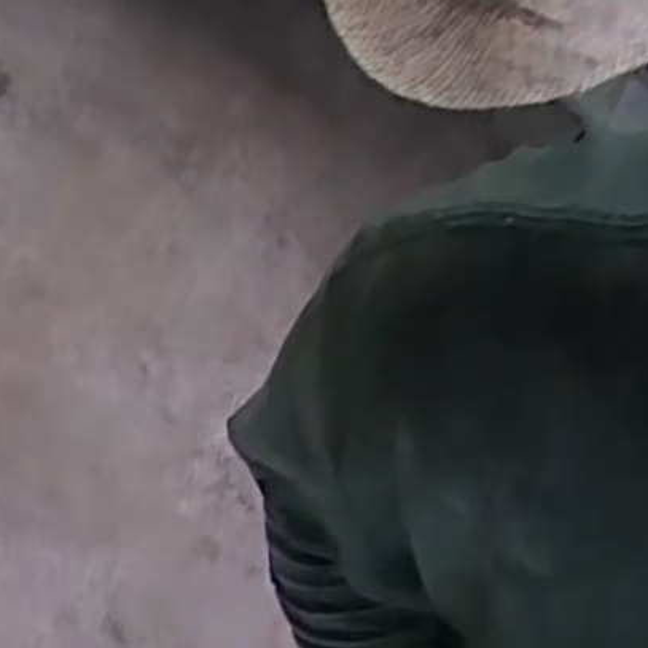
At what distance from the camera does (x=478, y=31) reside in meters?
1.35

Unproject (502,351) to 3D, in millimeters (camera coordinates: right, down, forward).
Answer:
(39, 6, 249)

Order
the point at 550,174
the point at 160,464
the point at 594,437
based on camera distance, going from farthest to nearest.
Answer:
1. the point at 160,464
2. the point at 550,174
3. the point at 594,437

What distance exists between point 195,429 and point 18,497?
285mm

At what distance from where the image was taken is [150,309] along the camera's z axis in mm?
1707

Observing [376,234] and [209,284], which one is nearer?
[376,234]

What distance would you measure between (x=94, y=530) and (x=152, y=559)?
0.10 metres

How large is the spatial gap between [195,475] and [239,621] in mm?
249

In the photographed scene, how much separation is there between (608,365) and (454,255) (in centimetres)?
4.9

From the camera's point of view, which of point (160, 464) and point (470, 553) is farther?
point (160, 464)

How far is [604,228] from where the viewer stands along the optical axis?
9.70 inches

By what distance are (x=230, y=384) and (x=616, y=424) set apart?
4.738 ft

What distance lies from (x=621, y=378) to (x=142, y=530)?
5.001 feet

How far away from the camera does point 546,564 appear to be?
0.27 m

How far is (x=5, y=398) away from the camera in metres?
1.72

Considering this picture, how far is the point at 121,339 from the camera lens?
172.2cm

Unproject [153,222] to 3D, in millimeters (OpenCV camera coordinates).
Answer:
(-287, -172, 1843)

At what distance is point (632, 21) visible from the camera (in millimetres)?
1311

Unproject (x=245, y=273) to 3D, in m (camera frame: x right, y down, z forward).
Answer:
(-0.122, -0.080, 1.719)

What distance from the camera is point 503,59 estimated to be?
131.7cm

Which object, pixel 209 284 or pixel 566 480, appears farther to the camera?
pixel 209 284

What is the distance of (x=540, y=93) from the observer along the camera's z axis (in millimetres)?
1303

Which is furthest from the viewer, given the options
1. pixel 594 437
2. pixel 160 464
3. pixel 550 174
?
pixel 160 464
